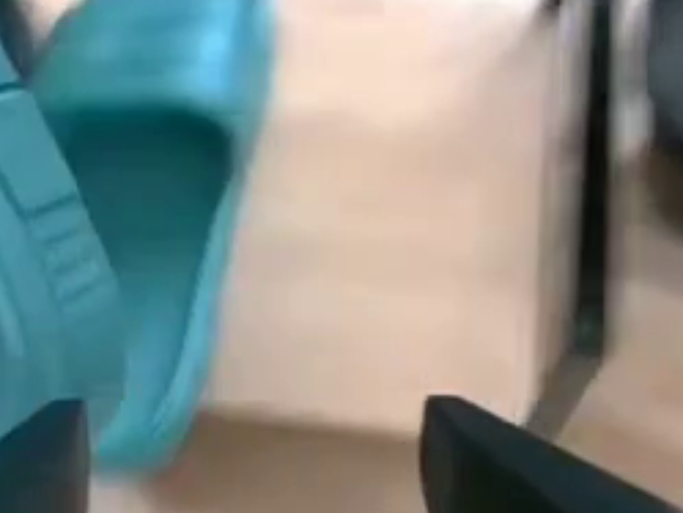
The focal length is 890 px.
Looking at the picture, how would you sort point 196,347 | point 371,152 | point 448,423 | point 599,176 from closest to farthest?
point 448,423
point 599,176
point 196,347
point 371,152

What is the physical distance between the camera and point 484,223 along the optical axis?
0.385 meters

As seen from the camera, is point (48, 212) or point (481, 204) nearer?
point (48, 212)

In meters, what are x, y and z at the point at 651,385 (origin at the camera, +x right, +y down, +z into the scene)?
(0.127, 0.054, 0.400)

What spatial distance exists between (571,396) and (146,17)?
231mm

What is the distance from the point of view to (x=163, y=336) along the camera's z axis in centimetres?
34.6

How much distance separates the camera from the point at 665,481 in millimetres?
383

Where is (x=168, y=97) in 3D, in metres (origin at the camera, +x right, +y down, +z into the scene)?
(-0.068, -0.062, 0.345)

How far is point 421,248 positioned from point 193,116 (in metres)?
0.109

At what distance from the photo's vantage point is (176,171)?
376 mm

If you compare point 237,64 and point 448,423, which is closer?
point 448,423

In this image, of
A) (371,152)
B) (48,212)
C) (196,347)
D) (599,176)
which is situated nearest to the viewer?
(48,212)

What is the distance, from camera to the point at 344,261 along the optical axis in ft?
1.256

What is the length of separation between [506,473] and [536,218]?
0.307 metres

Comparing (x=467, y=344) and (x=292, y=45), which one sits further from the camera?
(x=292, y=45)

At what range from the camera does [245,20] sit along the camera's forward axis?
0.387 meters

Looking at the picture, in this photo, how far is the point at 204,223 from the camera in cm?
36.4

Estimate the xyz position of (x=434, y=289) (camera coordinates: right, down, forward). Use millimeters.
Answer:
(36, 14, 375)

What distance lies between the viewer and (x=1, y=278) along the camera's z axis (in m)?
0.171

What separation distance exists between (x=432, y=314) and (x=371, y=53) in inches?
5.17

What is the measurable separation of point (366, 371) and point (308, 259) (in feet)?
0.182

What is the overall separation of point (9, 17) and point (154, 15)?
92 mm

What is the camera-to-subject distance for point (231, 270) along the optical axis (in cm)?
38.4
